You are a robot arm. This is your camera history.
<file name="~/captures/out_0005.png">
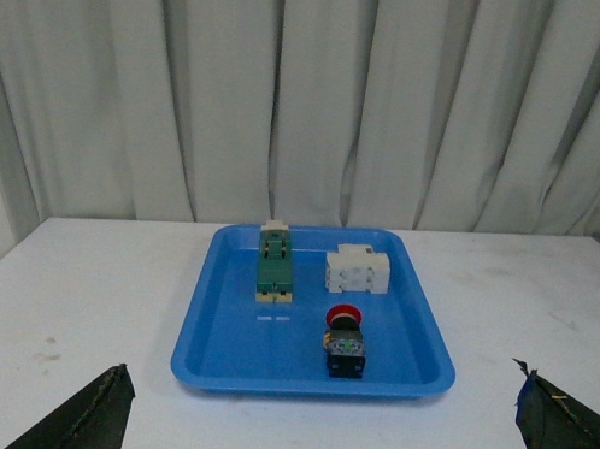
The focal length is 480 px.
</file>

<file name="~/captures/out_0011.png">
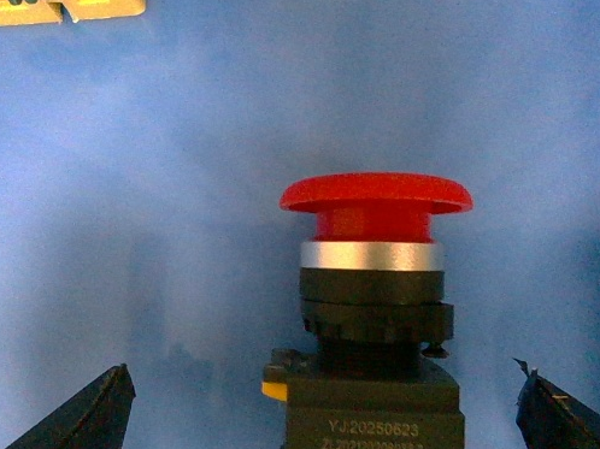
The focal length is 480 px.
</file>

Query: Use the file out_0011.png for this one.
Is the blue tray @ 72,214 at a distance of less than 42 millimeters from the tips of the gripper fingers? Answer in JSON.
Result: {"estimate": false}
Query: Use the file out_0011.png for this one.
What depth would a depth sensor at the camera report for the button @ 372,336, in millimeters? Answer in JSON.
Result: {"estimate_mm": 86}
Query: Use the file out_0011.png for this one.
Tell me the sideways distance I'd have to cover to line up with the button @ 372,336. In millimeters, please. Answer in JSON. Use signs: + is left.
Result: {"left_mm": -9}
